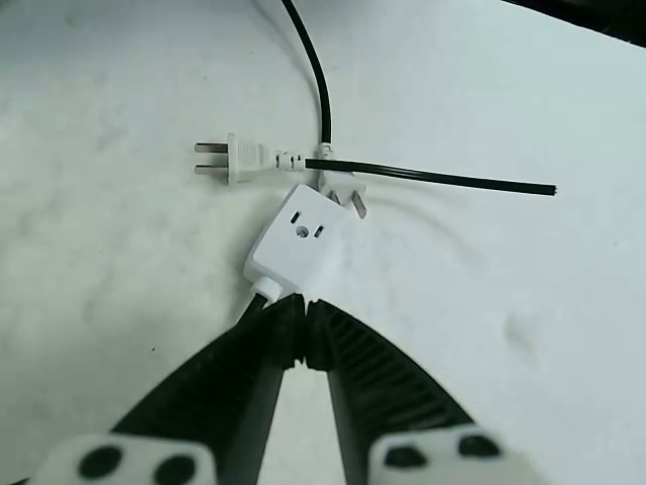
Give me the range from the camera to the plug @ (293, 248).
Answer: 21.1 cm
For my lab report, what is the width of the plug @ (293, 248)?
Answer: 3.1 cm
